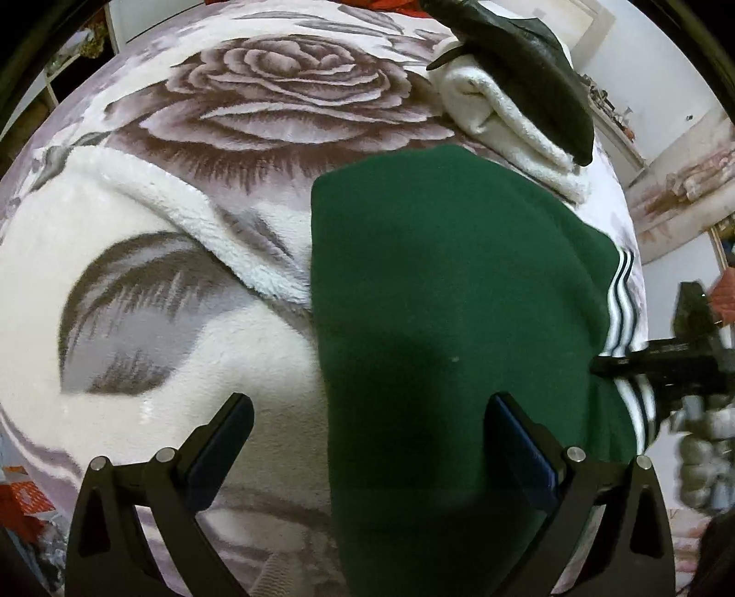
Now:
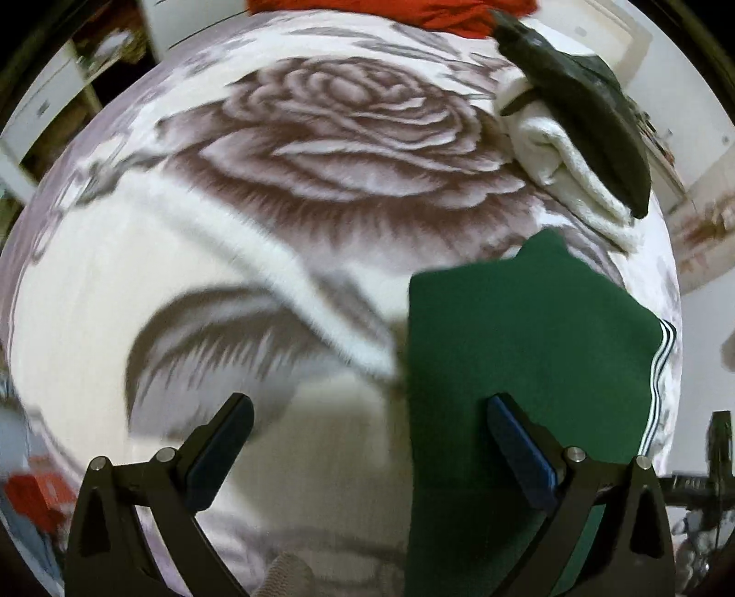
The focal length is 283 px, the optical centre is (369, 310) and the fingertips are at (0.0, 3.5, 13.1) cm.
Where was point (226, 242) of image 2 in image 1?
[147, 193]
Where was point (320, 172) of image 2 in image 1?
[241, 129]
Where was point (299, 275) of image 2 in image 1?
[210, 216]
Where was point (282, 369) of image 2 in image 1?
[191, 305]
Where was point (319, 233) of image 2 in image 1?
[234, 179]
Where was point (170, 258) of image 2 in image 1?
[101, 216]
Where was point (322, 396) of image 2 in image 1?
[228, 328]
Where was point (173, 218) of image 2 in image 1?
[106, 181]
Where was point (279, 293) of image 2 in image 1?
[191, 234]
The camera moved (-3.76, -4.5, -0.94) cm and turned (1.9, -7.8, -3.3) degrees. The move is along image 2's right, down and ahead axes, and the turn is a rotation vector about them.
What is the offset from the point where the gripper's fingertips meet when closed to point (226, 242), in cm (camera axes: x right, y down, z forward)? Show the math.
Same point in image 1: (147, 193)
Lens distortion: too large to triangulate
Estimated depth ≈ 18.9 cm
Right of the camera ≈ -10.7 cm
Down from the camera ≈ -5.1 cm
Offset = (right, down, depth) − fingertips = (-10.7, -5.1, 18.9) − (0.0, 3.5, 13.1) = (-10.7, -8.6, 5.8) cm
Between the fingers? no
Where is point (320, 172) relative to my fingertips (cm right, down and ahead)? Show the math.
Same point in image 1: (241, 129)
Lens distortion: too large to triangulate
Estimated depth ≈ 24.2 cm
Right of the camera ≈ -4.6 cm
Down from the camera ≈ -13.1 cm
Offset = (right, down, depth) − fingertips = (-4.6, -13.1, 24.2) − (0.0, 3.5, 13.1) = (-4.6, -16.6, 11.1) cm
Between the fingers? no
